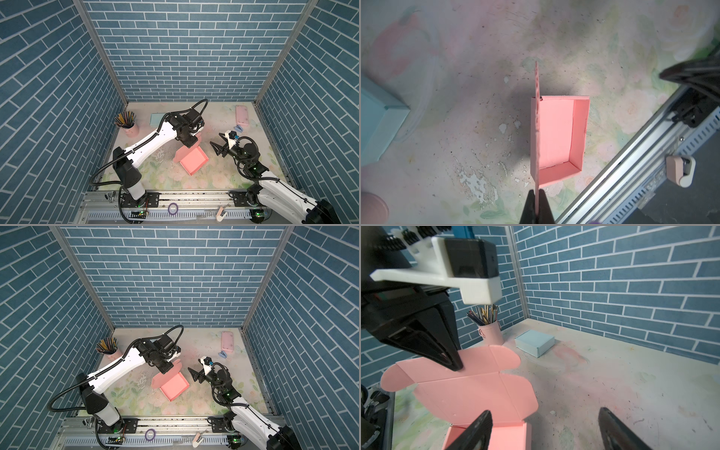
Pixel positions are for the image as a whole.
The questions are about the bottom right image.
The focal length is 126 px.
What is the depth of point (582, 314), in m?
0.639
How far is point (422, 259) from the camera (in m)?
0.108
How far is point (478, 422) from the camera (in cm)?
7.9
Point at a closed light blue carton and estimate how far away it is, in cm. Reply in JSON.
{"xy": [535, 342], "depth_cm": 52.6}
